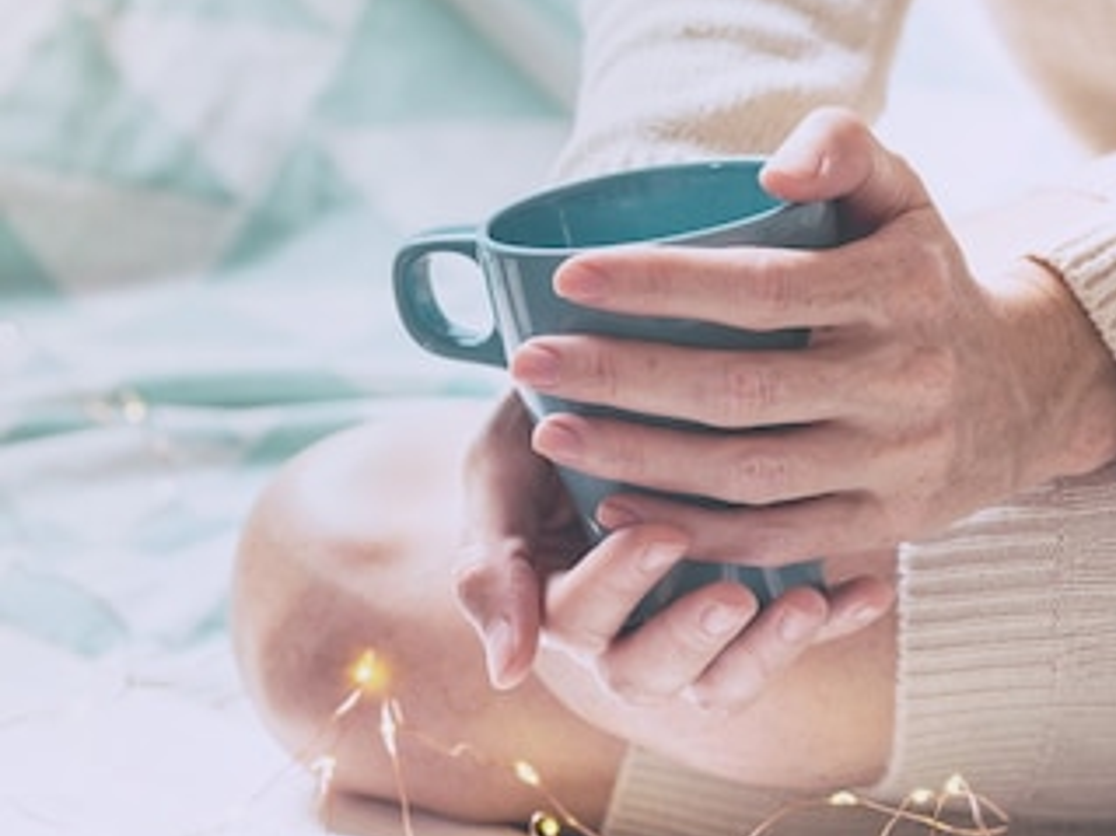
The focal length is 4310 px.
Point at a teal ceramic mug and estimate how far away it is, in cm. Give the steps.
Position in the image: (547, 313)
Endpoints: (421, 232), (820, 571)
Span in pixels = √((820 - 421)² + (571 - 232)²) = 524 px
Real span ≈ 14.0 cm
Distance = focal length · real span / span in pixels = 4310 · 14.0 / 524 = 115.2 cm
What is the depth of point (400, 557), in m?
1.420
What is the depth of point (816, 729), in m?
1.300
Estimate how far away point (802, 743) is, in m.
1.304
